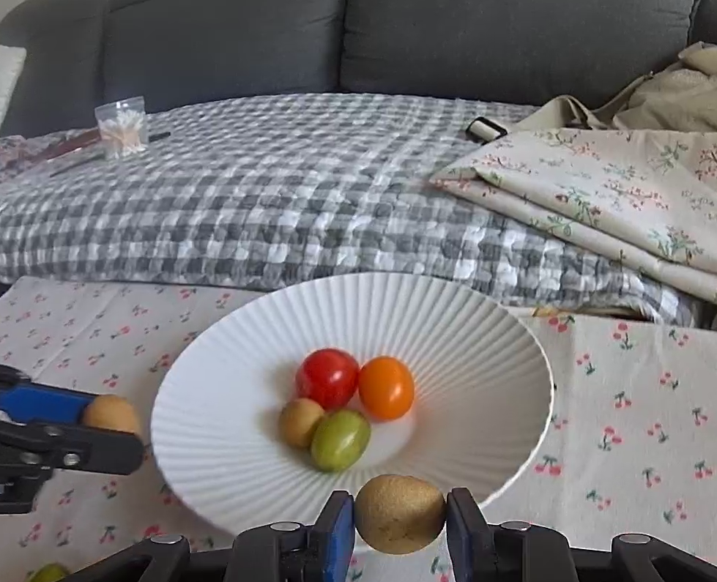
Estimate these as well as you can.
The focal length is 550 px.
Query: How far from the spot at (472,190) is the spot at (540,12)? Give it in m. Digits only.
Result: 0.477
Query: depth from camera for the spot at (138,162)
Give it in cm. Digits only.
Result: 63.4
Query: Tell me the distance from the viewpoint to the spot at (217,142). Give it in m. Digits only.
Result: 0.652
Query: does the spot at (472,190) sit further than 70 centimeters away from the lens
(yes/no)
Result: No
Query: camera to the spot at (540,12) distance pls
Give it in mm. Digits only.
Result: 708
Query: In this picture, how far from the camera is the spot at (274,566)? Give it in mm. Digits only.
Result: 77
